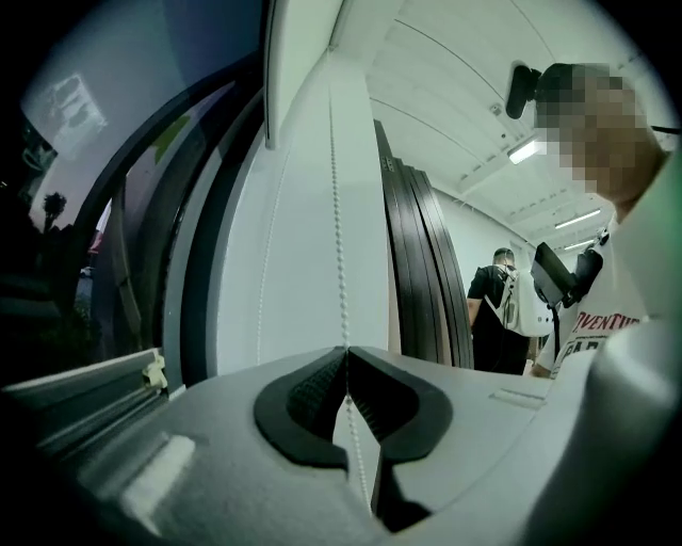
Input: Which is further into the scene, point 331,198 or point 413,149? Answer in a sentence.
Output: I think point 413,149.
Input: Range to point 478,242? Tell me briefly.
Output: 83.3 inches or so.
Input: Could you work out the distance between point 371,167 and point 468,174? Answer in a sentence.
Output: They're about 100.1 inches apart.
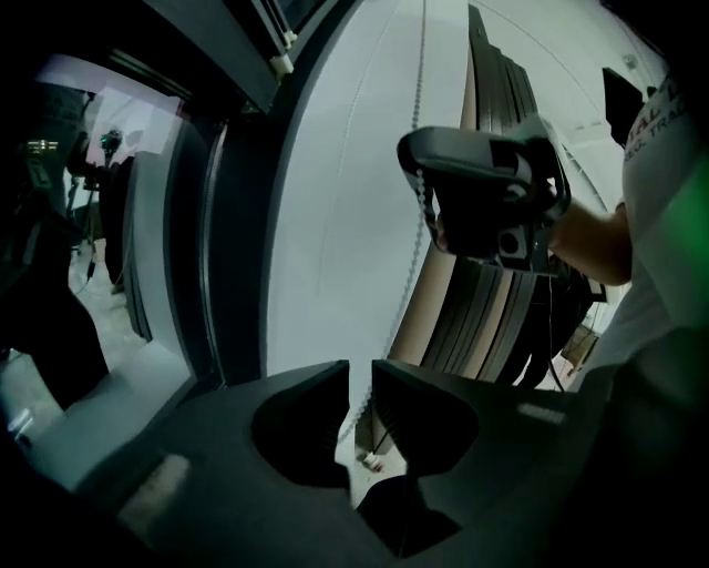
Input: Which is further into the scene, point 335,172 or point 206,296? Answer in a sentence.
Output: I think point 206,296.
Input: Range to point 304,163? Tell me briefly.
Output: 8.5 inches or so.
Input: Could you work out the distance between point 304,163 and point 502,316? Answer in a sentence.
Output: They're about 28.3 inches apart.
